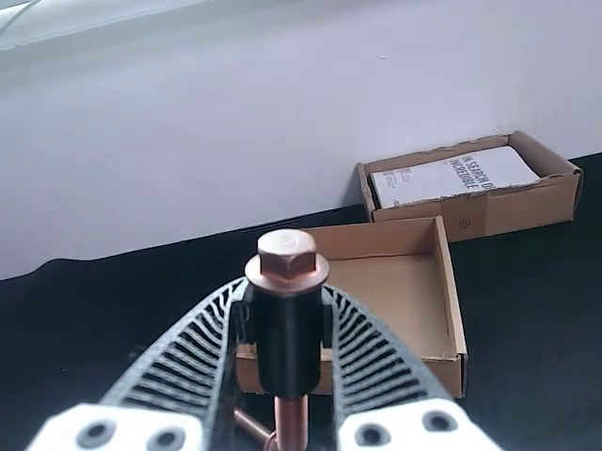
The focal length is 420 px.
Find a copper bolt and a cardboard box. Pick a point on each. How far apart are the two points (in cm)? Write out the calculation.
Copper bolt: pixel (289, 411), depth ≈ 13.1 cm
Cardboard box: pixel (544, 202), depth ≈ 38.0 cm
Difference in the image plane ≈ 22.9 cm
Depth difference = 38.0 − 13.1 = 24.9 cm
Distance = √(difference in the image plane² + depth difference²) = √(22.9² + 24.9²) = 33.8 cm
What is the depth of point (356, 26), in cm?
41.2
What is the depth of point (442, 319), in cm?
32.4
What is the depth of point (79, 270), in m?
0.530
